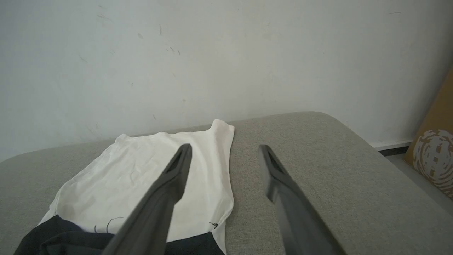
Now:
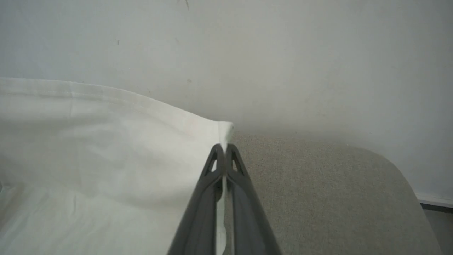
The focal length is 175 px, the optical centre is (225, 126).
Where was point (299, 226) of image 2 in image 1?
[280, 139]
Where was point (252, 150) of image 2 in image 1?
[242, 120]
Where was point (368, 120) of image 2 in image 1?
[307, 93]
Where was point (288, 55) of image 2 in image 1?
[247, 64]
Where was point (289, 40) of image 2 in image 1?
[245, 56]
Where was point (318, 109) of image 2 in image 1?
[275, 94]
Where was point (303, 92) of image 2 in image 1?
[263, 85]
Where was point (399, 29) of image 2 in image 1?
[297, 37]
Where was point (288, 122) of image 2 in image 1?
[260, 108]
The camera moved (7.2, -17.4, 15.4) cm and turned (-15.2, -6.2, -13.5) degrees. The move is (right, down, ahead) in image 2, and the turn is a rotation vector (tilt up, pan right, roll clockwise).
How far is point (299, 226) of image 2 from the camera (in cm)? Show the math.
Same point in image 1: (280, 139)
Lens distortion: small
Corrected for the turn = (280, 139) rotated by (15.2, 6.2, 13.5) degrees = (303, 108)
Shift in y = 108 − 226 = -118 px
Pixels from centre = 108 − 126 = -18 px
Depth = (focal length × move down − pixels from centre × move ahead) / shift = (175 × (-17.4) − (-18) × 15.4) / (-118) = (-3045 − (-277.2)) / (-118) = -2767.8 / (-118) = 23.5 cm
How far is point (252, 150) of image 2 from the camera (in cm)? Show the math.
Same point in image 1: (242, 120)
Lens distortion: small
Corrected for the turn = (242, 120) rotated by (15.2, 6.2, 13.5) degrees = (269, 79)
Shift in y = 79 − 150 = -71 px
Pixels from centre = 79 − 126 = -47 px
Depth = (focal length × move down − pixels from centre × move ahead) / shift = (175 × (-17.4) − (-47) × 15.4) / (-71) = (-3045 − (-723.8)) / (-71) = -2321.2 / (-71) = 32.7 cm
